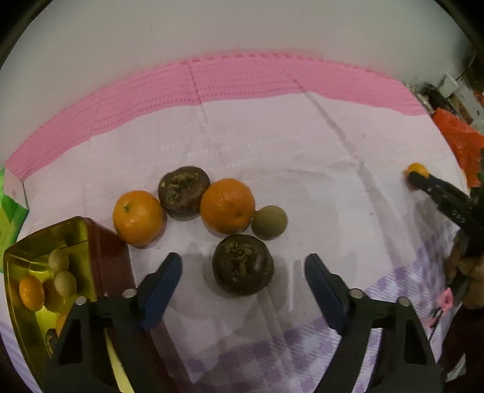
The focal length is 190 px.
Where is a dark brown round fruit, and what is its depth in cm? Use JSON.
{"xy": [242, 264], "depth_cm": 10.9}
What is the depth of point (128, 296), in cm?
6.5
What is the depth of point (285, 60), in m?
0.26
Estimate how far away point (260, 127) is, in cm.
18.5
